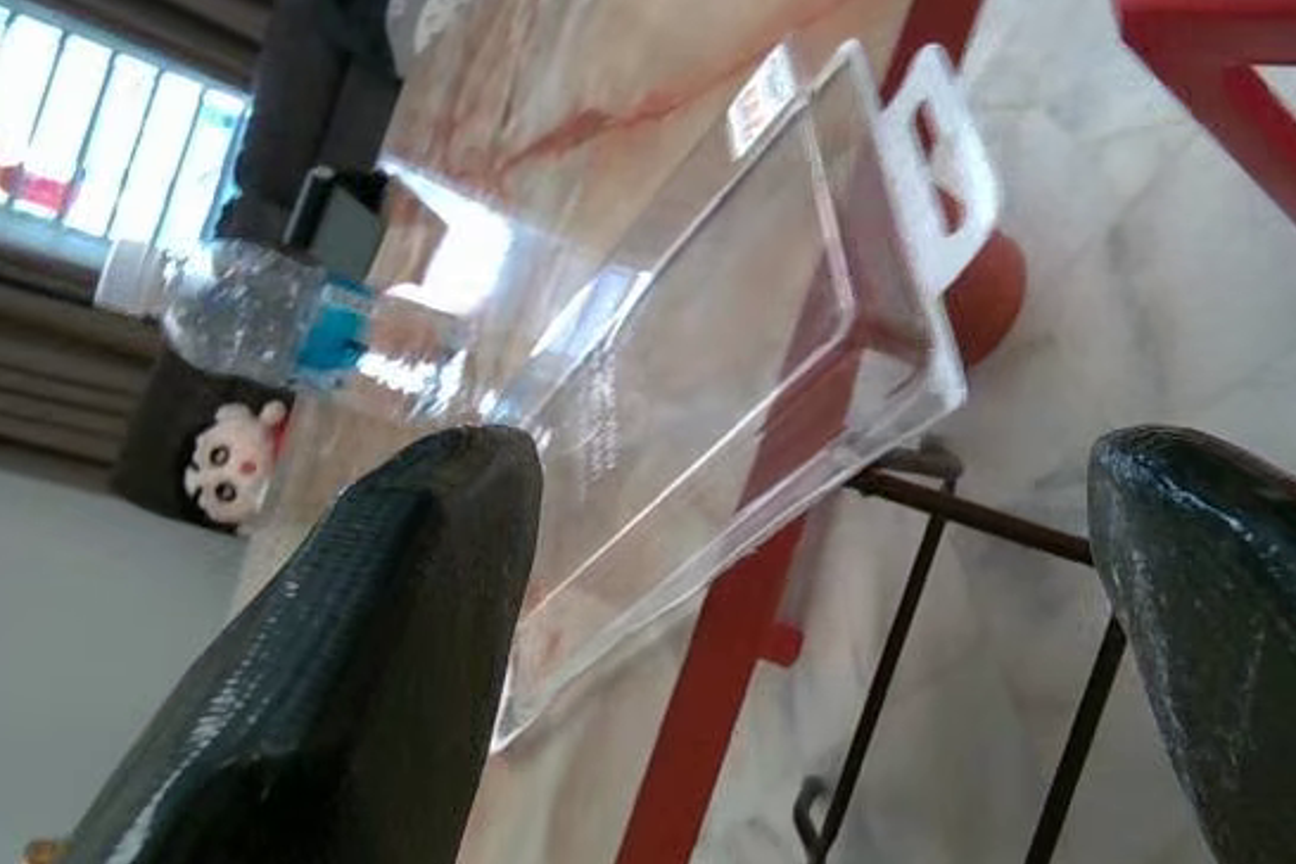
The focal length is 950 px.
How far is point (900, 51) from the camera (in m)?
0.209
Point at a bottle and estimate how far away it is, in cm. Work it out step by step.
Location: (264, 316)
Edge pixels: (303, 387), (331, 276)
Apparent size = sqrt((331 - 303)^2 + (387 - 276)^2) = 114 px
Actual size ≈ 4.7 cm
Distance = focal length * actual size / apparent size = 950 * 4.7 / 114 = 39.2 cm
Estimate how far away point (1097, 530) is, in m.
0.098
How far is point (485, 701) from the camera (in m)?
0.083
